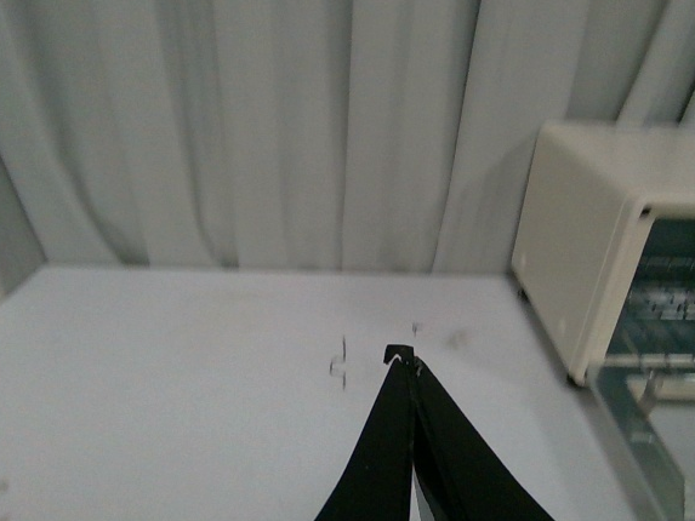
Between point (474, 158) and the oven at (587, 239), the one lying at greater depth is point (474, 158).
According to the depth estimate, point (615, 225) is 360 millimetres from the camera.
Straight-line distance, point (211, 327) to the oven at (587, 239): 380 millimetres.
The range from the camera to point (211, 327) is 524 millimetres.
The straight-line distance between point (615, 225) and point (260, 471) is 331 millimetres.
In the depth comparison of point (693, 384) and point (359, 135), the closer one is point (693, 384).
